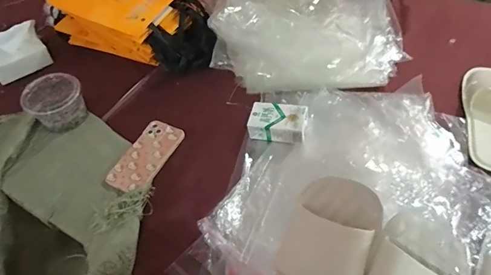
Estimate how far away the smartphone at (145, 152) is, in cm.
69.0
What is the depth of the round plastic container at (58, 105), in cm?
74.7
